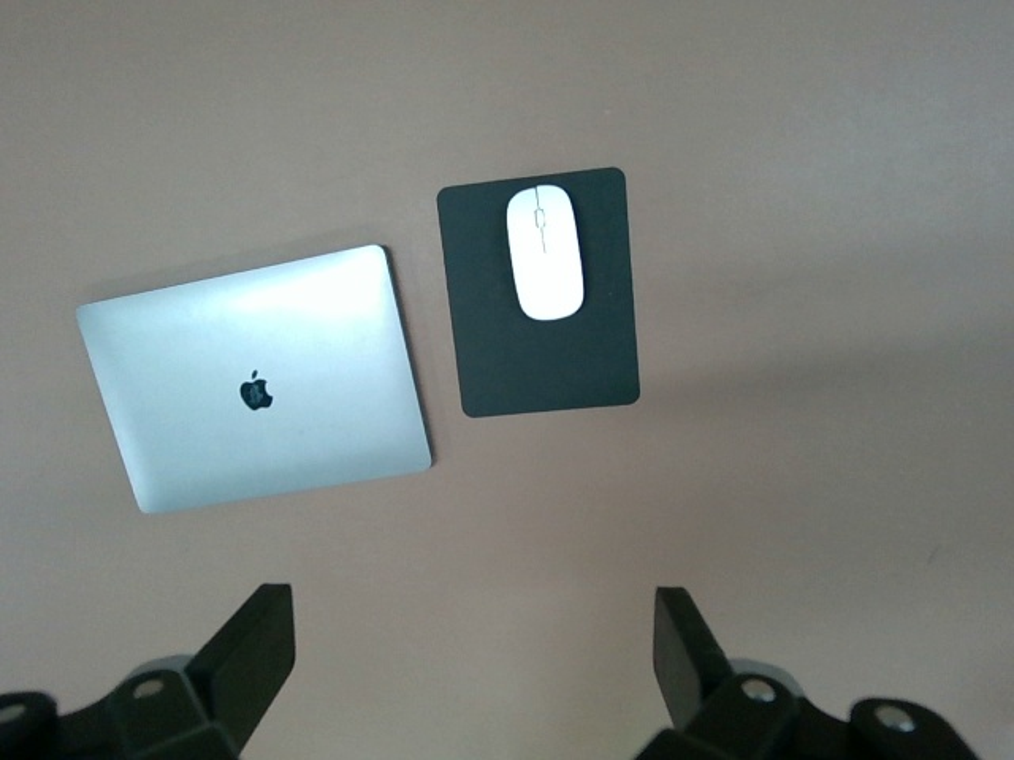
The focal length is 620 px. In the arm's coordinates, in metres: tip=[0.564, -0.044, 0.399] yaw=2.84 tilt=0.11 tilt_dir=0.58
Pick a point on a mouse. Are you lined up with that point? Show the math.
Mouse: at (541, 212)
Where the gripper would land: (530, 379)
Offset right in the picture ≈ 0.011 m
Offset up in the picture ≈ 0.145 m
Picture right, in the arm's axes = (cos(yaw), sin(yaw)) = (cos(2.84), sin(2.84)) = (-0.955, 0.297)
Picture up, in the arm's axes = (-sin(yaw), cos(yaw)) = (-0.297, -0.955)
Move = offset right × picture right + offset up × picture up = 0.011 × (-0.955, 0.297) + 0.145 × (-0.297, -0.955) = (-0.054, -0.135) m
Target = tip + move = (0.564, -0.044) + (-0.054, -0.135) = (0.510, -0.179) m
Distance to move = √((-0.054)² + (-0.135)²) = 0.145 m
Lined up (within 0.02 m)? 0.145 ≥ 0.02, so no
